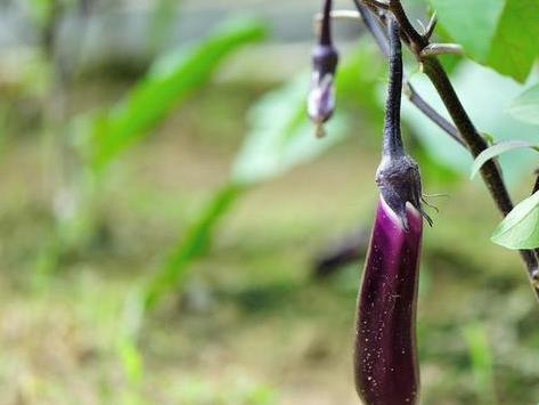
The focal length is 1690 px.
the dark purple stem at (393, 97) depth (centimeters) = 91.3
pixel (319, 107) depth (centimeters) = 109.2
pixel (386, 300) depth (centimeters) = 92.9
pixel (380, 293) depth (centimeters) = 92.9
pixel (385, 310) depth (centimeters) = 93.2
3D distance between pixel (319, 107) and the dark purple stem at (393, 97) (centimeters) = 18.4
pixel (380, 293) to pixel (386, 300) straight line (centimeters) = 0.5
